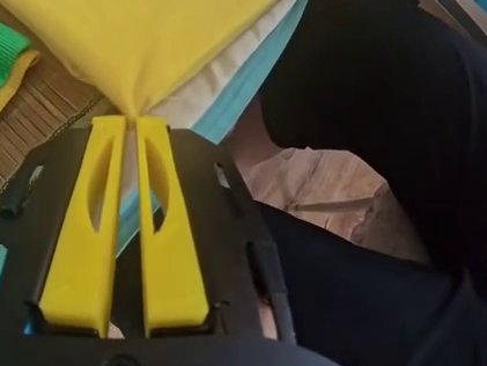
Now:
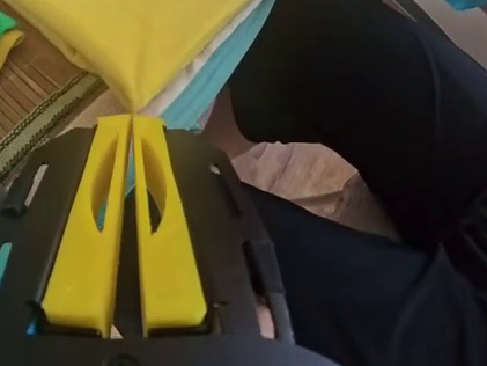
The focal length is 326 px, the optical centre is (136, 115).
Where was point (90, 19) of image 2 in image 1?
[109, 35]
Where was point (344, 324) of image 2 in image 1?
[359, 357]
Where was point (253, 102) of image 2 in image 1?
[280, 105]
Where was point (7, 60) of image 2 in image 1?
[24, 82]
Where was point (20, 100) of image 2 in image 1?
[37, 123]
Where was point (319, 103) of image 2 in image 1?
[351, 113]
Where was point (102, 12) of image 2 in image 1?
[121, 27]
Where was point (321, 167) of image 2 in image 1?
[351, 170]
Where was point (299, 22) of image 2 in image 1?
[330, 27]
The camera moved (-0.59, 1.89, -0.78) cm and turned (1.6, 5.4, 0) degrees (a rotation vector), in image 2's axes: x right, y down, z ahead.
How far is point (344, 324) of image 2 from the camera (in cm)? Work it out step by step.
Same point in image 1: (359, 357)
Lens distortion: too large to triangulate
Depth by eye: about 13.8 cm
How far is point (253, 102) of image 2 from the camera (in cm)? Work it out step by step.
Same point in image 1: (280, 105)
Lens distortion: too large to triangulate
Depth by eye: about 41.6 cm
